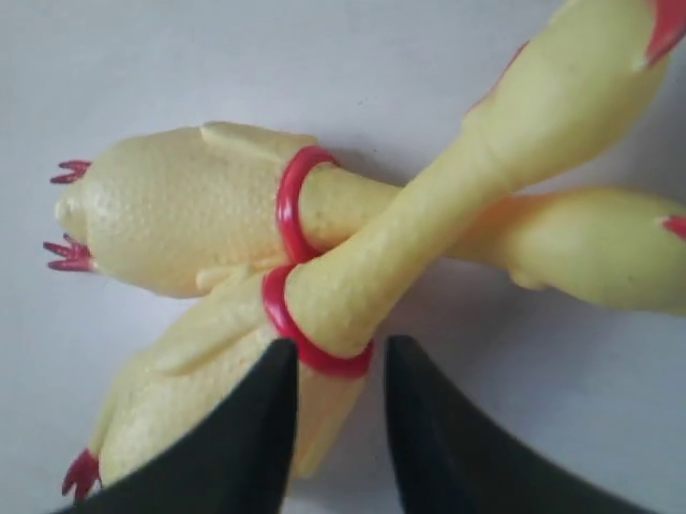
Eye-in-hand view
Prompt: Would point (74, 413) be farther from the viewpoint than point (637, 365)? Answer in JSON.
Response: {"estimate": true}

Prompt: Can you tell me which is farther away, point (177, 494) or point (497, 58)? Answer in JSON.
Response: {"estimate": "point (497, 58)"}

Prompt: How far away from the viewer does point (596, 424) sit (m)? Answer in JSON.
Response: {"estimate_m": 0.207}

Prompt: Determine whether point (366, 295) or point (481, 318) is closer to the camera. Answer in JSON.
Response: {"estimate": "point (366, 295)"}

Prompt: Point (497, 58) to point (481, 318), how far (m)? Answer in JSON.
Response: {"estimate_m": 0.114}

